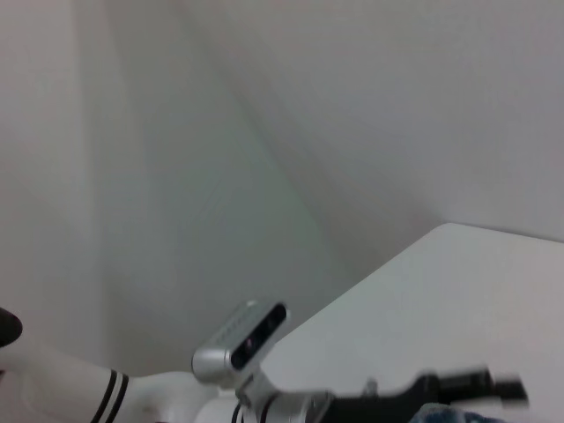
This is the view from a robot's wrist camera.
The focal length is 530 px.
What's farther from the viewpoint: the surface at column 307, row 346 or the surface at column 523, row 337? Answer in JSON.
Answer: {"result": "surface at column 307, row 346"}
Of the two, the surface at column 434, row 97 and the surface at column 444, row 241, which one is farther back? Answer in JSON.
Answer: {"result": "surface at column 444, row 241"}
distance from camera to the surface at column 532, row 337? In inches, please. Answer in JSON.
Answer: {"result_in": 22}
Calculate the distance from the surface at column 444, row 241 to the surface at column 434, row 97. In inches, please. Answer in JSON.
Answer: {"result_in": 11}
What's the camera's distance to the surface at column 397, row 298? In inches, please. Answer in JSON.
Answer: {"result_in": 32}
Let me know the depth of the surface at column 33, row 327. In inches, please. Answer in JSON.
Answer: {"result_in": 52}
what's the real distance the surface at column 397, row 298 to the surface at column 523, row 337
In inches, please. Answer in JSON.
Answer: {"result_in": 10}
